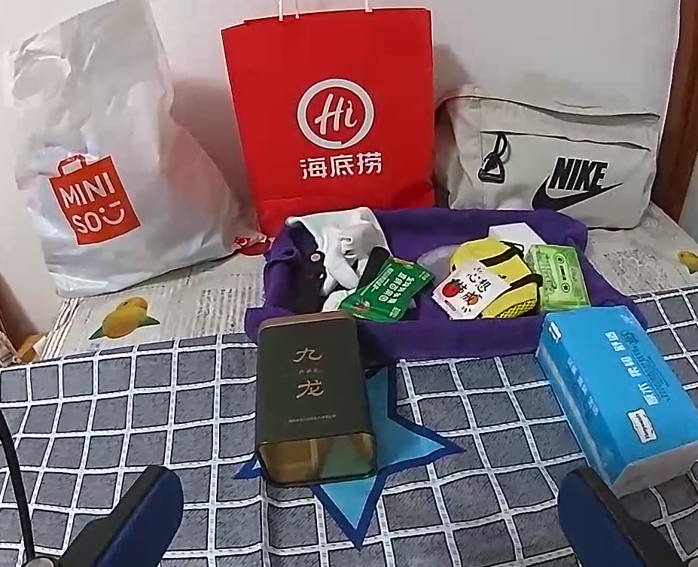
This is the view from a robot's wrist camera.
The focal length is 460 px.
What's the camera's distance to the spot at pixel 624,151? 53.9 cm
How far away does the spot at pixel 627,176 sit from the point where this was shot? 54.5 cm
Depth of the spot at pixel 687,326 from the viewer? 40.7 cm
How far is the spot at pixel 498,140 from me, looking through this camera? 53.7 cm
the depth at the spot at pixel 391,195? 56.4 cm
Guess how far the spot at pixel 226,363 is from the lens. 40.4 cm
Please compute the straight-line distance between the spot at pixel 624,151 and the spot at pixel 498,140. 19.1 cm
